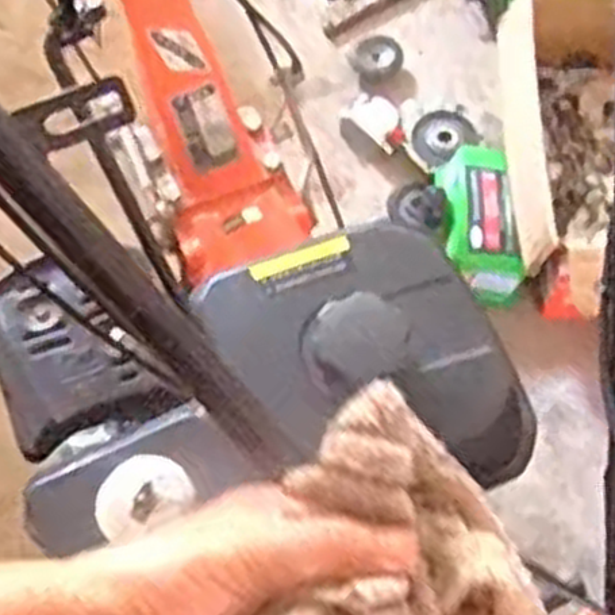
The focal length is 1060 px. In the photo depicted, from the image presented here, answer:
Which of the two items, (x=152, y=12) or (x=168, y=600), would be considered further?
(x=152, y=12)

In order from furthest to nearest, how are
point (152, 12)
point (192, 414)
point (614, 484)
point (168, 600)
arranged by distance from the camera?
1. point (152, 12)
2. point (192, 414)
3. point (614, 484)
4. point (168, 600)

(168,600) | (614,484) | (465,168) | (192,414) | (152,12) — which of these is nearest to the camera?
(168,600)

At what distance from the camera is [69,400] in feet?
2.52

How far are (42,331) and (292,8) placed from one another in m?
1.29

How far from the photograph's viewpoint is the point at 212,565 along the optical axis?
368 millimetres

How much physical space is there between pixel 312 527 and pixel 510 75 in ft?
4.55

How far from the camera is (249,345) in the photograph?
0.81m

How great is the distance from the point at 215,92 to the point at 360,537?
75.3 cm

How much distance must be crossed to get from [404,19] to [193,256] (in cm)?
107.2

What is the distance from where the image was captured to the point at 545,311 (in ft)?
5.21

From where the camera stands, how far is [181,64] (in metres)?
1.04

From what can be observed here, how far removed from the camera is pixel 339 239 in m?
0.86

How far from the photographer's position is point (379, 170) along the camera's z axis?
1.82 metres

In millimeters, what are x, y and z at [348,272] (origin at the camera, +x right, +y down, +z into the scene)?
(32, -26, 822)

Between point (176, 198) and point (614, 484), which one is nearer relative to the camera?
point (614, 484)

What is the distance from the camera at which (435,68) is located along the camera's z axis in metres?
1.91

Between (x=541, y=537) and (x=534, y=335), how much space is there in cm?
30.8

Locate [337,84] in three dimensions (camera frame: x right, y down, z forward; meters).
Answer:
(0.052, -0.373, 1.821)

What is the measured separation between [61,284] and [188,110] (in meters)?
0.30

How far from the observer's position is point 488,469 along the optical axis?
792 millimetres

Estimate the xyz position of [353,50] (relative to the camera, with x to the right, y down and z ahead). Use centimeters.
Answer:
(8.2, -44.2, 187.7)
